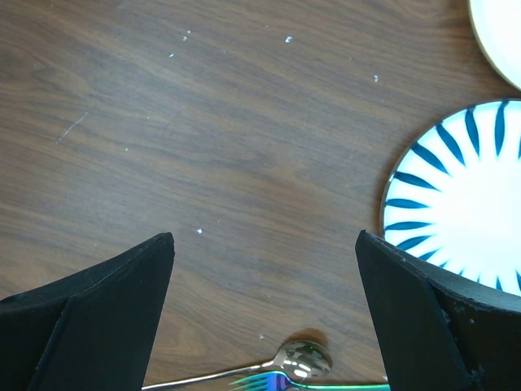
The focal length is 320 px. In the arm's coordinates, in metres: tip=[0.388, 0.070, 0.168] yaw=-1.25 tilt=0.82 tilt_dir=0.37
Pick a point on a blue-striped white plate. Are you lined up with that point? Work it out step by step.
Blue-striped white plate: at (451, 207)
Going straight down, the gripper lands at: (275, 210)
Offset right in the picture ≈ 0.159 m
Offset up in the picture ≈ 0.003 m
Picture right, in the arm's axes = (cos(yaw), sin(yaw)) = (cos(-1.25), sin(-1.25)) = (0.315, -0.949)
Picture up, in the arm's axes = (-sin(yaw), cos(yaw)) = (0.949, 0.315)
Move = offset right · picture right + offset up · picture up = 0.159 · (0.315, -0.949) + 0.003 · (0.949, 0.315) = (0.053, -0.150) m
Target = tip + move = (0.388, 0.070) + (0.053, -0.150) = (0.441, -0.080) m
Length of the move = √(0.053² + (-0.150)²) = 0.159 m
Lined up (within 0.02 m)? 0.159 ≥ 0.02, so no
